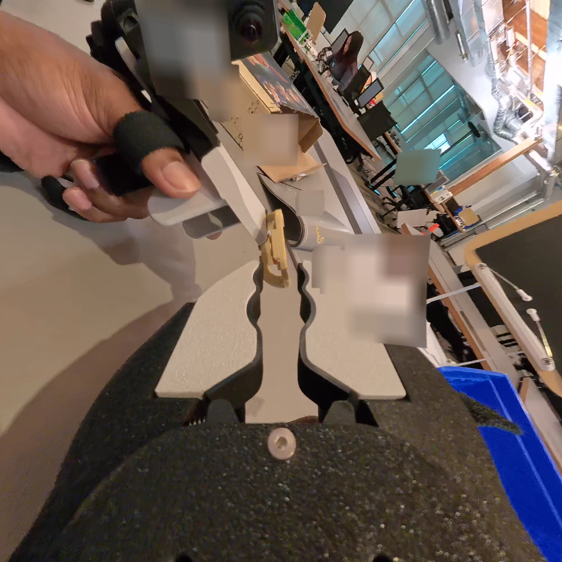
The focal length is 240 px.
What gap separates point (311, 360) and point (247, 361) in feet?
0.065

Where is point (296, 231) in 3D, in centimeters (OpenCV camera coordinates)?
(2.6, -8.1, 38.7)

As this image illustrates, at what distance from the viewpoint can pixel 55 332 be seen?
14.4 cm

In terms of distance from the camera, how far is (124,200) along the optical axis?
161 mm

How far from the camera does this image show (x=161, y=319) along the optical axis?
0.615ft

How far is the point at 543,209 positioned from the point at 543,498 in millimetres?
494

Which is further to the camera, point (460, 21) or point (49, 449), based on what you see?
point (460, 21)

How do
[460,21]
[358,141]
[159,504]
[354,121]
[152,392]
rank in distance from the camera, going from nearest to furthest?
[159,504] → [152,392] → [358,141] → [354,121] → [460,21]

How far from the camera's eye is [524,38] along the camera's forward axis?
3946 mm

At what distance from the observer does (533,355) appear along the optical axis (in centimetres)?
41.1

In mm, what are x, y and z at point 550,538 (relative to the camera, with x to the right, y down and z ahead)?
(359, 343, 315)

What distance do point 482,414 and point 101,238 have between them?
0.870 feet

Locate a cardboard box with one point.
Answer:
(304, 146)

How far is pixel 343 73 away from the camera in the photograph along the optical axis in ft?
10.202

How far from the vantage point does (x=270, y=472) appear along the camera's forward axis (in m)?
0.045

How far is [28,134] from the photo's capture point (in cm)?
13.5

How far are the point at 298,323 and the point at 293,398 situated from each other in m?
0.087

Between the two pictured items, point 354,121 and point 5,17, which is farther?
point 354,121
